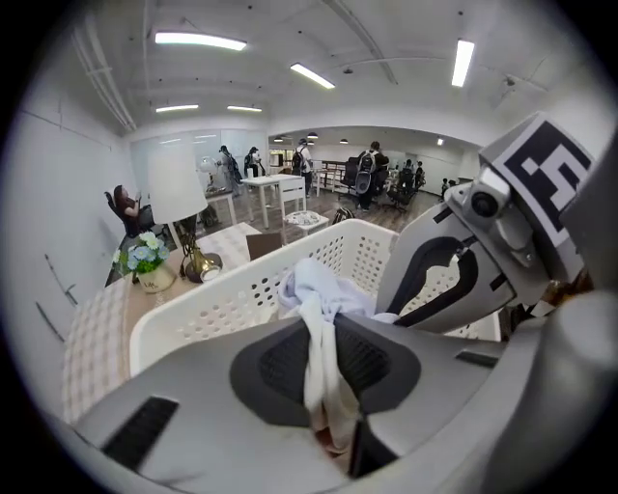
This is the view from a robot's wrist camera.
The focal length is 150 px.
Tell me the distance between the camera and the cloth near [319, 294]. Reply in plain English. 11.6 cm, roughly.
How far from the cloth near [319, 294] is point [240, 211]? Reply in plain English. Roughly 324.1 cm in a straight line.
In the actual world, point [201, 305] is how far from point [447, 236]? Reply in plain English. Straight line: 23.9 cm.
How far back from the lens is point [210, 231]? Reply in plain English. Estimated at 214.6 cm.
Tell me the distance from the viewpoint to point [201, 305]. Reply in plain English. Approximately 12.8 cm.
